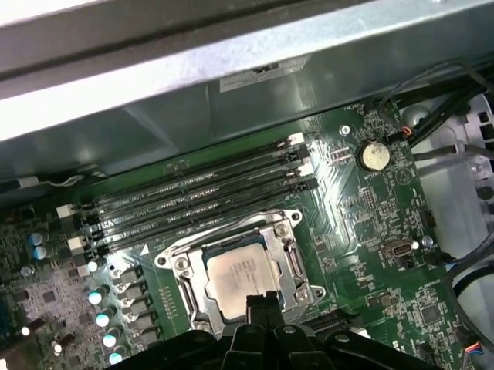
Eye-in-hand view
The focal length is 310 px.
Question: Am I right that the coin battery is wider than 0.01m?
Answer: yes

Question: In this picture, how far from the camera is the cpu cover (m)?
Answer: 0.20

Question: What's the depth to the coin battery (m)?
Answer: 0.21

